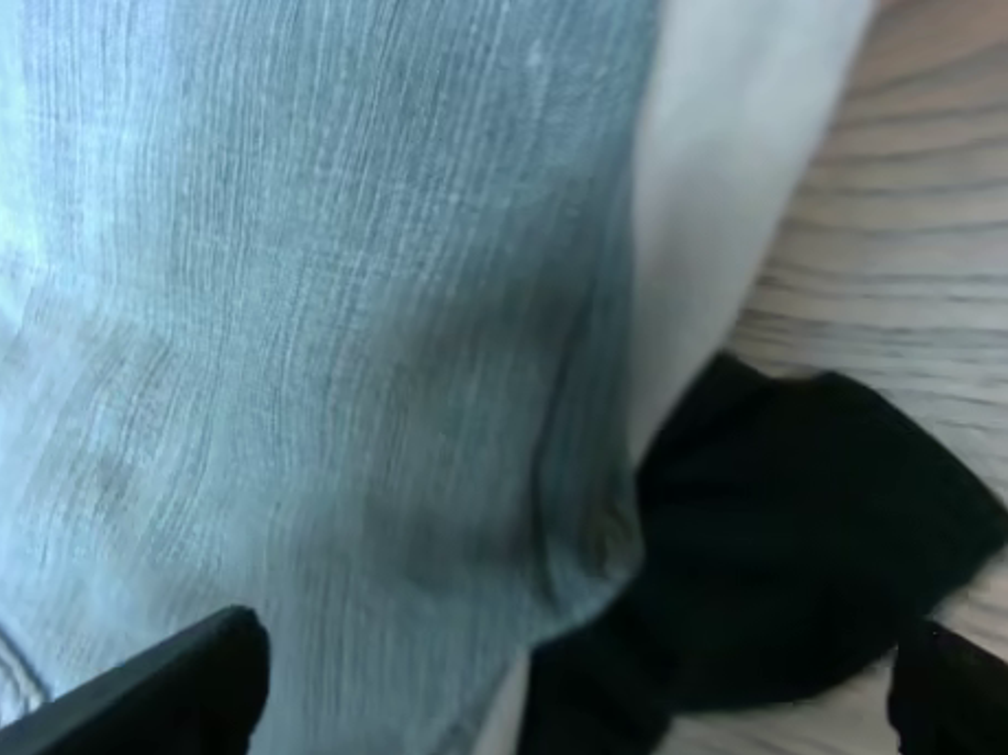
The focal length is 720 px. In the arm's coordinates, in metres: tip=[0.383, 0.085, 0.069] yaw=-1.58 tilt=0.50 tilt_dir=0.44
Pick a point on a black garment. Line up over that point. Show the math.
Black garment: pixel (818, 519)
Going straight down, the gripper lands at: (628, 576)
Error right in the image: about 0.035 m
Error up in the image: about 0.010 m
Image right, in the arm's axes = (cos(yaw), sin(yaw)) = (cos(-1.58), sin(-1.58)) = (-0.009, -1.000)
Image up, in the arm's axes = (-sin(yaw), cos(yaw)) = (1.000, -0.009)
Move = error right * image right + error up * image up = 0.035 * (-0.009, -1.000) + 0.010 * (1.000, -0.009) = (0.010, -0.035) m
Target = tip + move = (0.383, 0.085) + (0.010, -0.035) = (0.393, 0.050) m
Length of the move = sqrt(0.010^2 + (-0.035)^2) = 0.036 m
Lined up already (within 0.02 m)? 0.036 >= 0.02, so no
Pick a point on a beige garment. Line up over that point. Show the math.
Beige garment: pixel (754, 55)
Going straight down, the gripper lands at: (628, 576)
Error right in the image: about 0.022 m
Error up in the image: about 0.099 m
Image right, in the arm's axes = (cos(yaw), sin(yaw)) = (cos(-1.58), sin(-1.58)) = (-0.009, -1.000)
Image up, in the arm's axes = (-sin(yaw), cos(yaw)) = (1.000, -0.009)
Move = error right * image right + error up * image up = 0.022 * (-0.009, -1.000) + 0.099 * (1.000, -0.009) = (0.099, -0.023) m
Target = tip + move = (0.383, 0.085) + (0.099, -0.023) = (0.482, 0.062) m
Length of the move = sqrt(0.099^2 + (-0.023)^2) = 0.102 m
Lined up already (within 0.02 m)? 0.102 >= 0.02, so no
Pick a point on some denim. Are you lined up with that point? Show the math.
Denim: pixel (258, 209)
Going straight down, the gripper lands at: (628, 576)
Error right in the image: about -0.069 m
Error up in the image: about 0.068 m
Image right, in the arm's axes = (cos(yaw), sin(yaw)) = (cos(-1.58), sin(-1.58)) = (-0.009, -1.000)
Image up, in the arm's axes = (-sin(yaw), cos(yaw)) = (1.000, -0.009)
Move = error right * image right + error up * image up = -0.069 * (-0.009, -1.000) + 0.068 * (1.000, -0.009) = (0.069, 0.068) m
Target = tip + move = (0.383, 0.085) + (0.069, 0.068) = (0.452, 0.153) m
Length of the move = sqrt(0.069^2 + 0.068^2) = 0.097 m
Lined up (within 0.02 m)? 0.097 >= 0.02, so no
